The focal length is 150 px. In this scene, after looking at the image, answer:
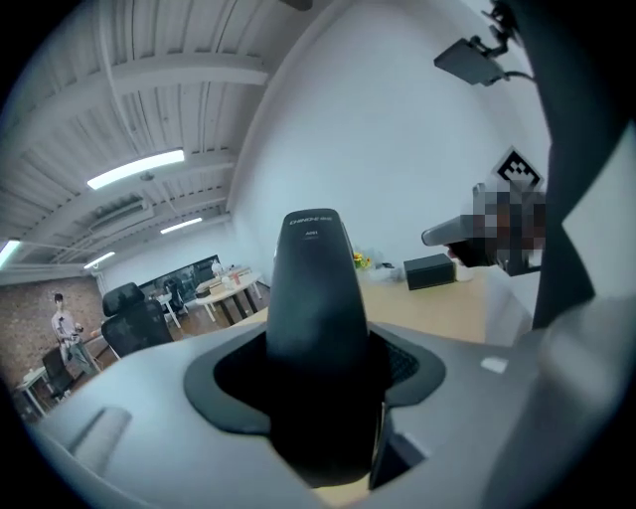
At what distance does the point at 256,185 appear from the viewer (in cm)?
209.3

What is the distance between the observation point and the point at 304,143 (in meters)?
1.113

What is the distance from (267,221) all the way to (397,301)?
6.804ft

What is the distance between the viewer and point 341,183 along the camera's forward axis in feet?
3.295

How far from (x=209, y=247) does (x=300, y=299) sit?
4.903 metres

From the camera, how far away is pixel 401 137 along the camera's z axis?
0.602 m

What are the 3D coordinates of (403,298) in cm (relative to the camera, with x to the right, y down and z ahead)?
(35.1, 18.6, 55.5)

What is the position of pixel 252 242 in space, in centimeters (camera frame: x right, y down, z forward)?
(-143.3, -25.5, 312.0)

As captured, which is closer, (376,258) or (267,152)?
(376,258)

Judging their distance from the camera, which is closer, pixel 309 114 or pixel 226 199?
pixel 309 114

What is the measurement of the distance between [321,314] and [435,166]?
33.52 inches

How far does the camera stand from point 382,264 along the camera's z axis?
879mm

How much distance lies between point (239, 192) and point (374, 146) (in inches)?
111.84

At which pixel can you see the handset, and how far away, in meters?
(316, 319), 0.089 meters

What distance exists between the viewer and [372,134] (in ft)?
2.315

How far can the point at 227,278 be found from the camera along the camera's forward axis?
6.469 feet

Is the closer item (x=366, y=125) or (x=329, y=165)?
(x=366, y=125)

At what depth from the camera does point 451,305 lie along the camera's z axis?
15.80 inches
